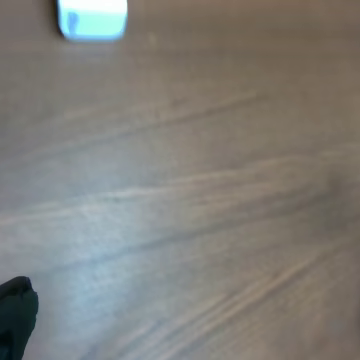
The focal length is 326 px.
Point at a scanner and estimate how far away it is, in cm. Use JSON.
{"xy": [93, 18], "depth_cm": 43.4}
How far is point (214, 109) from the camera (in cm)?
50.9
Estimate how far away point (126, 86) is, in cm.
46.4
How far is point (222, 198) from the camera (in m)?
0.463
